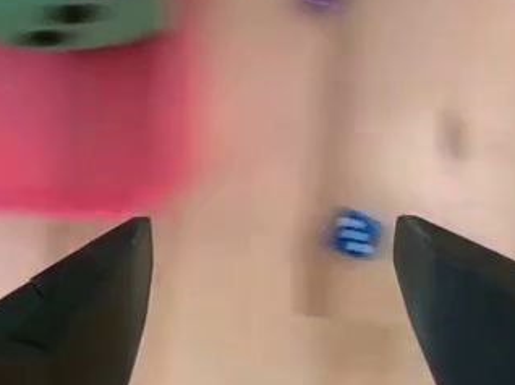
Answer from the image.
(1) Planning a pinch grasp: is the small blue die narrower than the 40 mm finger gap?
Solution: Yes
